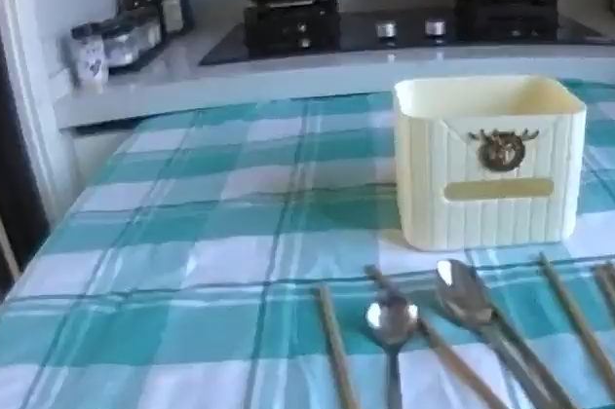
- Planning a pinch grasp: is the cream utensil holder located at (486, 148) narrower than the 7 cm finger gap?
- No
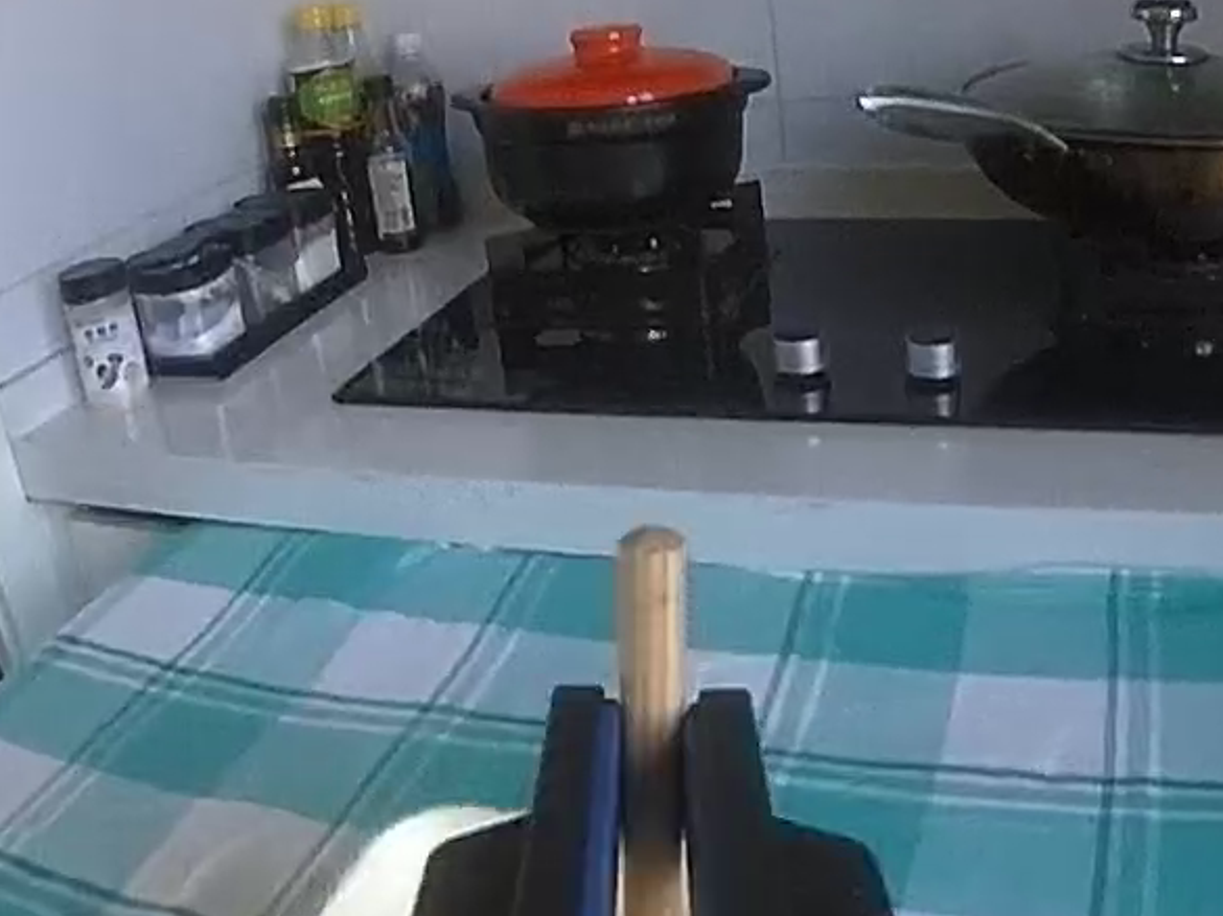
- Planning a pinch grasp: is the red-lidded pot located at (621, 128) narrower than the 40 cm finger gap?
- Yes
